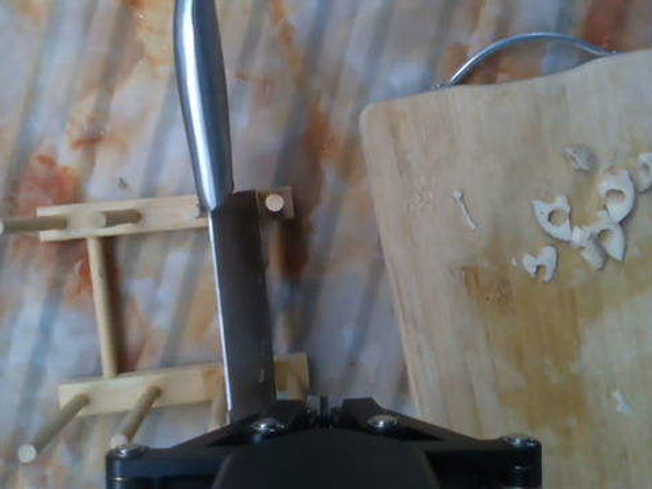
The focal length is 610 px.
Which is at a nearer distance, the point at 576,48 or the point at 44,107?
the point at 44,107

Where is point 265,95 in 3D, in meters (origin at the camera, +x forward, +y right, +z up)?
(0.400, -0.039, 0.097)

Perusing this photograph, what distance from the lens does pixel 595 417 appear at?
420mm

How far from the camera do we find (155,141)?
0.395 metres

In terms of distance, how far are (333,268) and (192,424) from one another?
0.140m

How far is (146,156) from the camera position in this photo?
1.298 ft

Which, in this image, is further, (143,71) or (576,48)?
(576,48)

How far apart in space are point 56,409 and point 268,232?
17.7 centimetres

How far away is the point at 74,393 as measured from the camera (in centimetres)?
39.8

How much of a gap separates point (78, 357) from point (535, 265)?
1.000 feet

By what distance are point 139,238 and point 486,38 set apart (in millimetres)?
266

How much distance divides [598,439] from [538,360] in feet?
0.233

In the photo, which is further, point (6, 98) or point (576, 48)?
point (576, 48)

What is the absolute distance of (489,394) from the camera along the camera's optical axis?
1.354ft

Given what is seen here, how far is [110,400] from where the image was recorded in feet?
1.319

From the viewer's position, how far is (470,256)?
0.403 m

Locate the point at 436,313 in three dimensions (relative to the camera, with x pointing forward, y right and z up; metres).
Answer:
(0.404, 0.073, -0.045)

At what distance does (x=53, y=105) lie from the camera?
1.271ft

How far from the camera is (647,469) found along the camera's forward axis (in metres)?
0.427

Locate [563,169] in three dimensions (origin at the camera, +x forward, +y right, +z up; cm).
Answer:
(40.5, 15.7, 5.0)

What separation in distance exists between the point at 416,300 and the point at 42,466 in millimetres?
265
